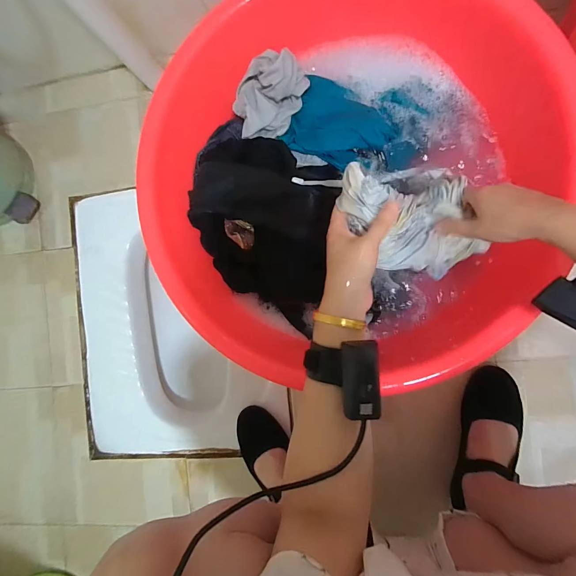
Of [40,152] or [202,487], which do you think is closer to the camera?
[202,487]

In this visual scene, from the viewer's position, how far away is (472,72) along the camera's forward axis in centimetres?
51.5

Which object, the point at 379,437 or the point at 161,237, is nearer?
the point at 161,237

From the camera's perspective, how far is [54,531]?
0.72 meters

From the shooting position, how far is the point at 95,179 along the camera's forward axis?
0.74 meters

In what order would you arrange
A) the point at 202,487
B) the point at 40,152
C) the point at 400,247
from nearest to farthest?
the point at 400,247
the point at 202,487
the point at 40,152

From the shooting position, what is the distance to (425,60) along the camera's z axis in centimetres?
53.5

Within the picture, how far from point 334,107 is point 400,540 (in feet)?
2.15

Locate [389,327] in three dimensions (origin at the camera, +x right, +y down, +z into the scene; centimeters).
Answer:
(17.0, 6.7, 55.2)

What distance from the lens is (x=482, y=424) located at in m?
0.54

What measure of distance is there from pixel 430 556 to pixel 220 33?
0.78 meters

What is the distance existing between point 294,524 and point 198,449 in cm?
46.2

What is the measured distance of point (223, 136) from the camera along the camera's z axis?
1.850 ft

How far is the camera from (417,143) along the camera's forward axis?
547mm

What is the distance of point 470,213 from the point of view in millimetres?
410

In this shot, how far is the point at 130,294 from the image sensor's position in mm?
708

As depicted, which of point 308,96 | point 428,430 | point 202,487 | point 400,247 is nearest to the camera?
point 400,247

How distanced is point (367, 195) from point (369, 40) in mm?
360

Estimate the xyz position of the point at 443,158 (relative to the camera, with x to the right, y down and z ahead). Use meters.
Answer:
(0.257, -0.214, 0.545)

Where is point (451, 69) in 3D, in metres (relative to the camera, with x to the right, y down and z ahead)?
(0.265, -0.354, 0.535)

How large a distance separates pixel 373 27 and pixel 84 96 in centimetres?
59.5

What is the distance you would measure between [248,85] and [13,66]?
0.55 m

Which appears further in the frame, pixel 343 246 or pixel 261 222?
pixel 261 222
